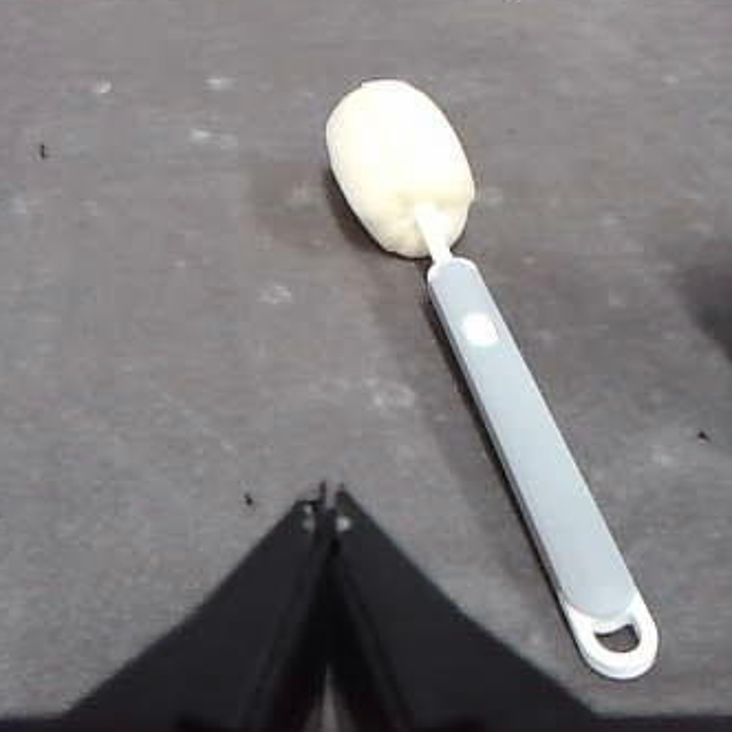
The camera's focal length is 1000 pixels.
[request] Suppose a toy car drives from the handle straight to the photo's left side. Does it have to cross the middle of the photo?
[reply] Yes.
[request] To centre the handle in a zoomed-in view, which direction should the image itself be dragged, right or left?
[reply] Left.
